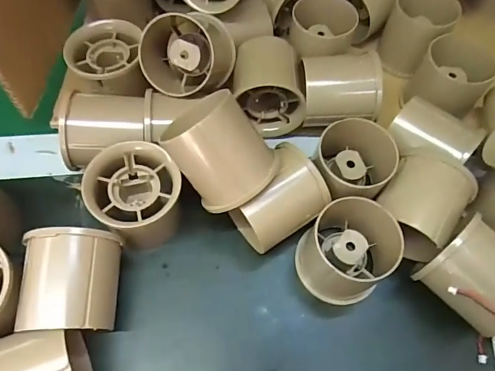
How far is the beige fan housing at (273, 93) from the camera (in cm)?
29.6
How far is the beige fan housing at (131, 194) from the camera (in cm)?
25.5
